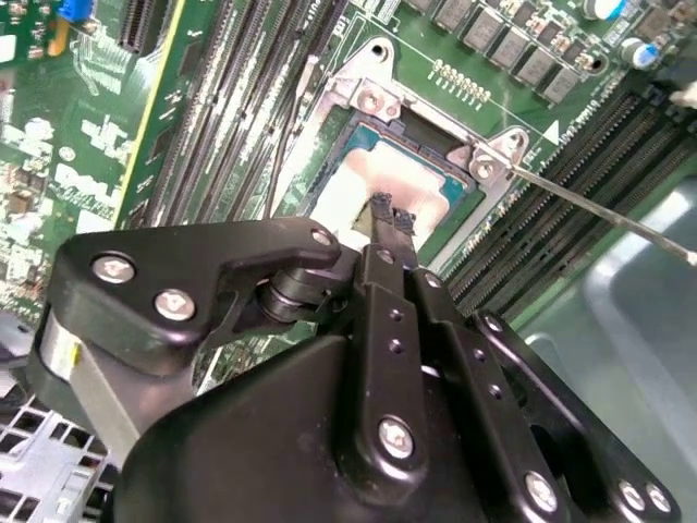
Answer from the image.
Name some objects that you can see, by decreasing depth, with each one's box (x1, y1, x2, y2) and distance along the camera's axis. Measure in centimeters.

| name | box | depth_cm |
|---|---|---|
| white perforated plastic grid | [0, 398, 118, 523] | 22.6 |
| green circuit board | [0, 0, 655, 324] | 15.4 |
| green motherboard | [0, 0, 694, 325] | 15.1 |

